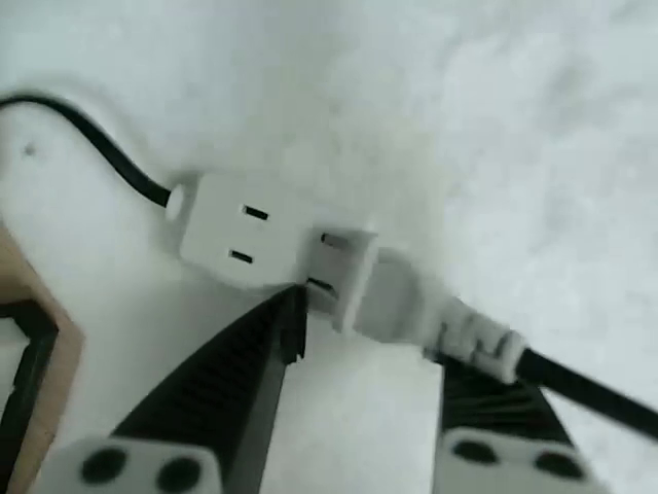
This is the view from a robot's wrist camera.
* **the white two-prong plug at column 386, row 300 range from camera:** 12 cm
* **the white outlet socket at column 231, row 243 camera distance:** 14 cm
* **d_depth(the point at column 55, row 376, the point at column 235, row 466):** 6 cm
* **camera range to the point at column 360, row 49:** 14 cm
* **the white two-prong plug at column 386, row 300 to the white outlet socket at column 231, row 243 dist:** 5 cm
